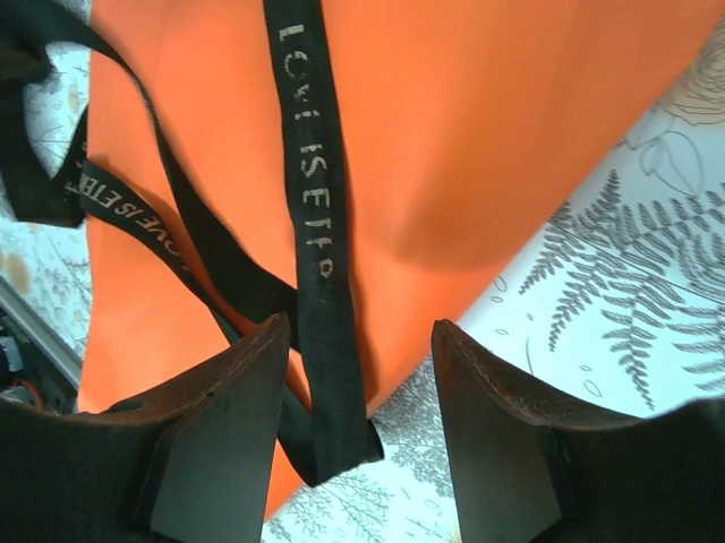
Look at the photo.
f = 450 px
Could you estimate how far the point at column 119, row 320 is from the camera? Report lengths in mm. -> approximately 258 mm
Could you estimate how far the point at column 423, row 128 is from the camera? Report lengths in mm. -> approximately 151 mm
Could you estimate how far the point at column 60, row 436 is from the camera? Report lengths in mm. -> approximately 42 mm
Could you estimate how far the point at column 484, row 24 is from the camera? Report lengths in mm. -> approximately 136 mm
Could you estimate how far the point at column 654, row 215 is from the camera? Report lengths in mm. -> approximately 166 mm
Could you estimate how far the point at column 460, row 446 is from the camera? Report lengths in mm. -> approximately 103 mm
